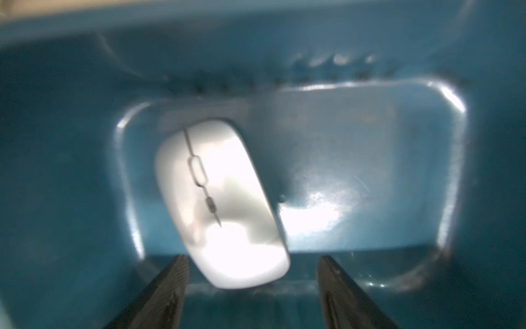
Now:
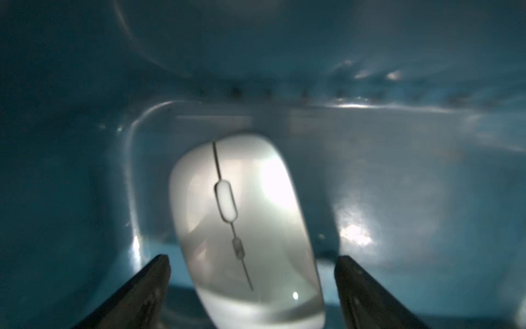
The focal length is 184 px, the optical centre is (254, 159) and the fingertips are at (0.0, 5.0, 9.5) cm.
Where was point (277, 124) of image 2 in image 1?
[236, 110]
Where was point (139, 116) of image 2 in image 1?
[126, 116]
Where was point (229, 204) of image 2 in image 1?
[200, 173]
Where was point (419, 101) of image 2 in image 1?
[349, 79]
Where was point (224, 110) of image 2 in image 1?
[192, 104]
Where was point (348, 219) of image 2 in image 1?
[299, 178]
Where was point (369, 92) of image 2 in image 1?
[308, 76]
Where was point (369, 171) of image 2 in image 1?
[313, 137]
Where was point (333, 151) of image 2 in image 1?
[282, 126]
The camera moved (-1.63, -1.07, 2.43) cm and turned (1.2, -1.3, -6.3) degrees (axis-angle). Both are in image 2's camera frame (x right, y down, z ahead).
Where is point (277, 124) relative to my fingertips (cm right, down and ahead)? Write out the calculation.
Same point in image 1: (236, 110)
Lens distortion: small
Without the rotation = (236, 110) rotated by (-1.2, 1.3, 6.3) degrees = (246, 113)
Parallax in x = 246 − 277 = -31 px
Pixels from centre = 246 − 254 = -8 px
Depth = (focal length × move right − pixels from centre × move ahead) ÷ parallax = (184 × (-1.63) − (-8) × 2.43) ÷ (-31) = (-299.92 − (-19.44)) ÷ (-31) = -280.48 ÷ (-31) = 9.0 cm
Right of the camera = (x − centre x) × depth ÷ focal length = (277 − 254) × 9.0 ÷ 184 = 1.1 cm
Down from the camera = (y − centre y) × depth ÷ focal length = (124 − 159) × 9.0 ÷ 184 = -1.7 cm
Offset = (right, down, depth) − fingertips = (1.1, -1.7, 9.0) − (0.0, 5.0, 9.5) = (1.1, -6.7, -0.5) cm
Between the fingers? no
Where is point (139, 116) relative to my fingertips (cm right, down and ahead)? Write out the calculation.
Same point in image 1: (126, 116)
Lens distortion: small
Without the rotation = (126, 116) rotated by (-1.2, 1.3, 6.3) degrees = (138, 107)
Parallax in y = 107 − 116 = -9 px, too small to triangulate
Depth by eye ≈ 9.1 cm
Right of the camera = (x − centre x) × depth ÷ focal length = (139 − 254) × 9.1 ÷ 184 = -5.7 cm
Down from the camera = (y − centre y) × depth ÷ focal length = (116 − 159) × 9.1 ÷ 184 = -2.1 cm
Offset = (right, down, depth) − fingertips = (-5.7, -2.1, 9.1) − (0.0, 5.0, 9.5) = (-5.7, -7.1, -0.4) cm
Between the fingers? no
